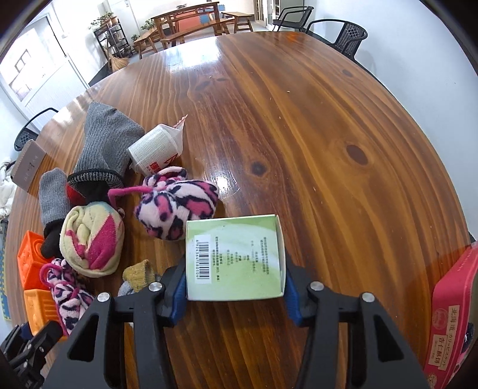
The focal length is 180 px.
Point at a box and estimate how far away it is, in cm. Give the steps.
Pixel: (234, 257)
Endpoints: (186, 261), (285, 256)
Size in pixels = √((285 − 186)² + (261 − 256)²) = 99 px
Real size ≈ 5.1 cm
Distance = focal length × real size ÷ size in pixels = 180 × 5.1 ÷ 99 = 9.3 cm
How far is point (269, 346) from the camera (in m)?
0.106
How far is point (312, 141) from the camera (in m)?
0.171
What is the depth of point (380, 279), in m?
0.113
